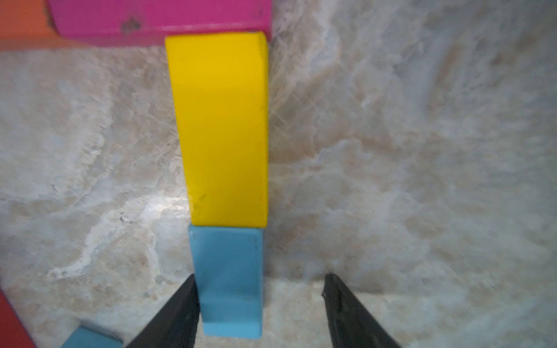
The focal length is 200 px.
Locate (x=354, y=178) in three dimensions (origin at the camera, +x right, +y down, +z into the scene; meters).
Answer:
(0.036, 0.002, 0.080)

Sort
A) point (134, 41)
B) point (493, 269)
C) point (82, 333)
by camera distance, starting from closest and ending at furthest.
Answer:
point (134, 41) → point (493, 269) → point (82, 333)

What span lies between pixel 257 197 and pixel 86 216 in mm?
88

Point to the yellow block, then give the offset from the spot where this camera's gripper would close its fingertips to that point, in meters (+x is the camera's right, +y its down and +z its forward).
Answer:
(223, 127), offset (-0.014, -0.065, -0.033)

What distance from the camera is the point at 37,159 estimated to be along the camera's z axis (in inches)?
3.39

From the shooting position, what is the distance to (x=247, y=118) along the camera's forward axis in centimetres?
6.1

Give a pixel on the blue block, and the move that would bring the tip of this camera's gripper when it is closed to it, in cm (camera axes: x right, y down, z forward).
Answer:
(227, 271), offset (-1.7, -1.3, -1.4)

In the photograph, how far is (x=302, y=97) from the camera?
0.234 feet

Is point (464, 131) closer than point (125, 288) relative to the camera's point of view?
Yes

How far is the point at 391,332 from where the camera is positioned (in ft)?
0.352

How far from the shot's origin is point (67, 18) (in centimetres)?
5.6

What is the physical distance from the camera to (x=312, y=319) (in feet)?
0.354

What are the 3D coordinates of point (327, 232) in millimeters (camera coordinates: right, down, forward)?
(28, 25, 89)

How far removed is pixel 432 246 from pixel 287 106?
0.290ft

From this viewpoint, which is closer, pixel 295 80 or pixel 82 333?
pixel 295 80

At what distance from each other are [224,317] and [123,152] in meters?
0.082

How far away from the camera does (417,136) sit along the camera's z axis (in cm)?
7.3

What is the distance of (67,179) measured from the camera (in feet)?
0.290
